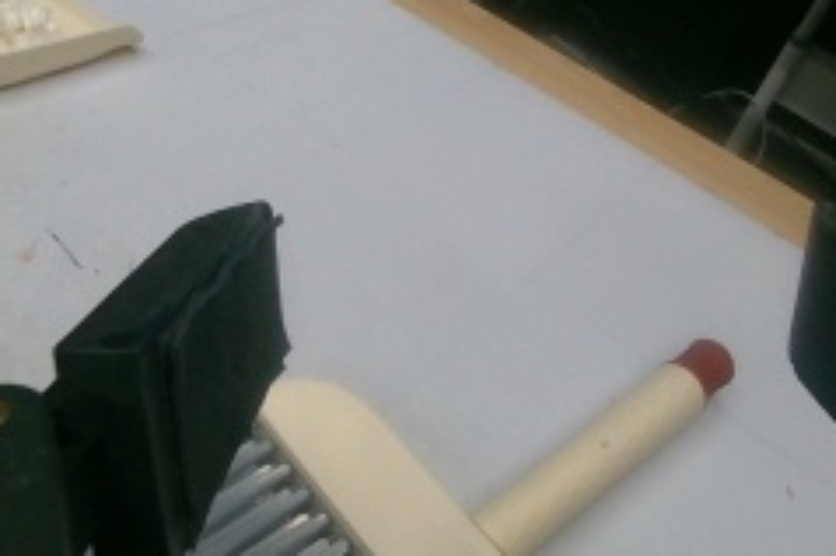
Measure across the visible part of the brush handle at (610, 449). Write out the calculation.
Actual size ≈ 2.0 cm
Endpoints: (591, 425), (628, 471)
Size in pixels = sqrt((628 - 591)^2 + (471 - 425)^2) = 59 px
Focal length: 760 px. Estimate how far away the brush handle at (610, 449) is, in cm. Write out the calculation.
Depth = focal length * actual size / size in pixels = 760 * 2.0 / 59 = 25.8 cm
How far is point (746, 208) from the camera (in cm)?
47.6
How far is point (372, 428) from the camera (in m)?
0.238
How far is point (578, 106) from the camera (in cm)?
51.9
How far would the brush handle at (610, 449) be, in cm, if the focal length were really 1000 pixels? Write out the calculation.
Depth = focal length * actual size / size in pixels = 1000 * 2.0 / 59 = 33.9 cm
